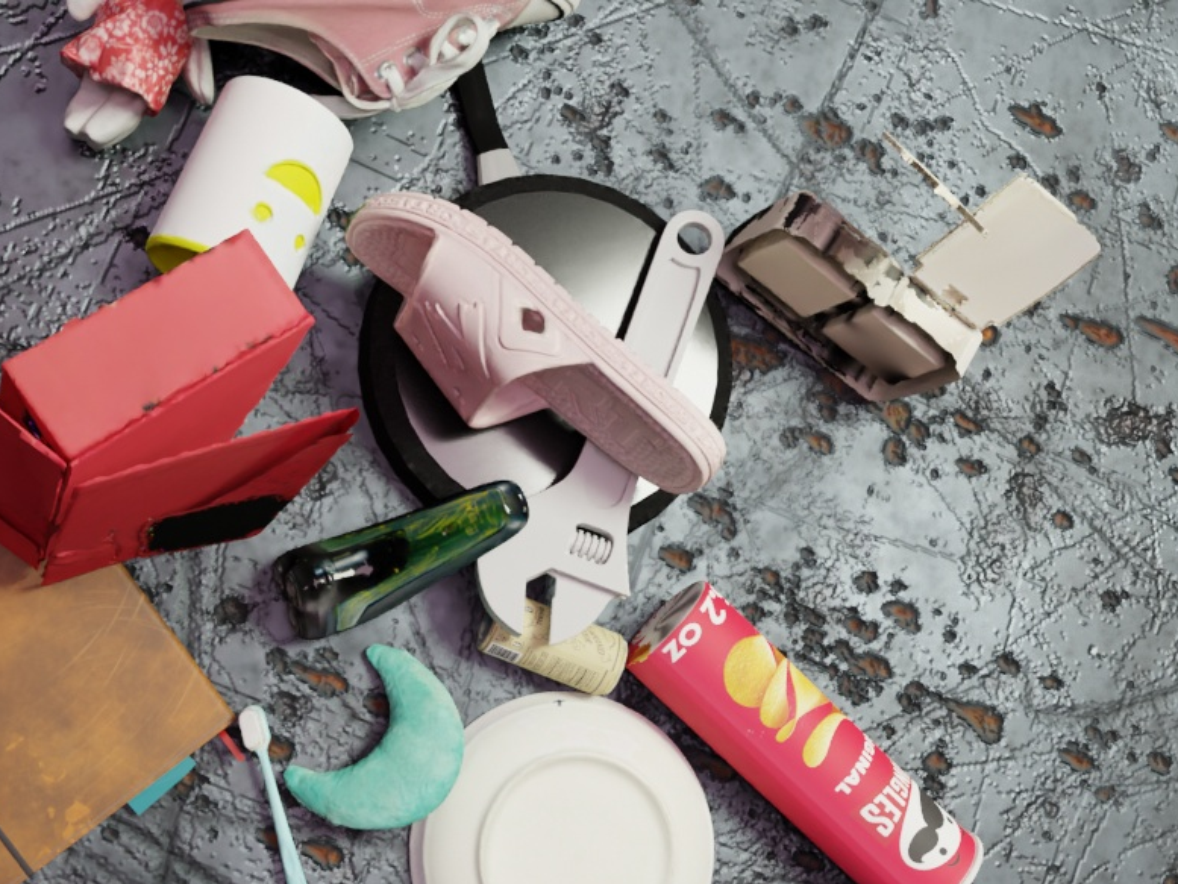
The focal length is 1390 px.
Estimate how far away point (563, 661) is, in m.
0.781
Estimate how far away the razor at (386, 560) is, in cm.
75.8
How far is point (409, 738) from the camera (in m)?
0.766
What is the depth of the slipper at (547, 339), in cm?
73.7
